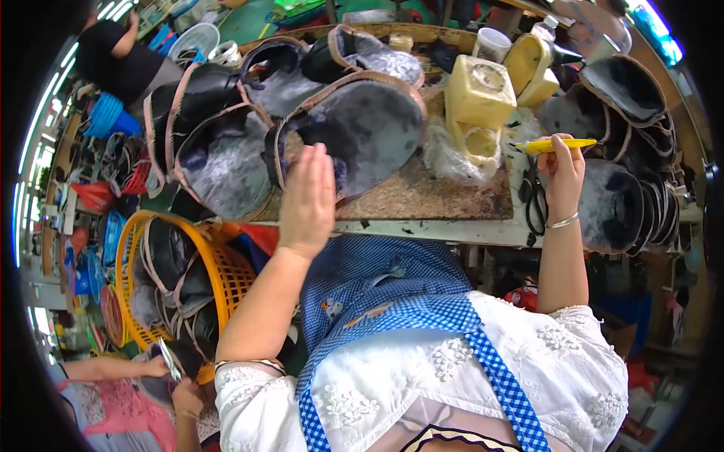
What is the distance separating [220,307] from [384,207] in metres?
0.403

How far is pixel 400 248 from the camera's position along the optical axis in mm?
568

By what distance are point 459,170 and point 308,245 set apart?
0.273m

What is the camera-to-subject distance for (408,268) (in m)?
0.527

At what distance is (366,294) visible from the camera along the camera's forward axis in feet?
1.485

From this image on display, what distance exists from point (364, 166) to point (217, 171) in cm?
31.1

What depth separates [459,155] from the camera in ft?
1.206

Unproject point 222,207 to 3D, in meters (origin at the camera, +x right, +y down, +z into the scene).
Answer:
(-0.301, -0.038, 0.404)

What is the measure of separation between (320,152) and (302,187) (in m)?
0.049

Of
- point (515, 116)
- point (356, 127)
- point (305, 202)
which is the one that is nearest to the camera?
point (305, 202)

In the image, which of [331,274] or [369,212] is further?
[331,274]

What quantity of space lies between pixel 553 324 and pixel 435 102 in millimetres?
461

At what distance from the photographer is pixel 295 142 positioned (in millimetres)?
438

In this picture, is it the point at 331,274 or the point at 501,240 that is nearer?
the point at 501,240

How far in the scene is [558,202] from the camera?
0.769 ft

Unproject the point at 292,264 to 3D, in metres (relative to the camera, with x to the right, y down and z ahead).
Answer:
(-0.105, 0.053, 0.299)

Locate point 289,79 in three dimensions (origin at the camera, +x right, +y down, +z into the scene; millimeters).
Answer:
(-194, -355, 456)

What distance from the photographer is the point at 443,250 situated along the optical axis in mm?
561

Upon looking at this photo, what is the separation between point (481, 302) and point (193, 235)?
59.5cm

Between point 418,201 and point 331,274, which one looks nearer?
point 418,201

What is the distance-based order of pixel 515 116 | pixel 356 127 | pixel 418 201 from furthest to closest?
pixel 515 116 → pixel 418 201 → pixel 356 127

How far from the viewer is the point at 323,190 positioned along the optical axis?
280 millimetres

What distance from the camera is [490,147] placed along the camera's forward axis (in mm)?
374
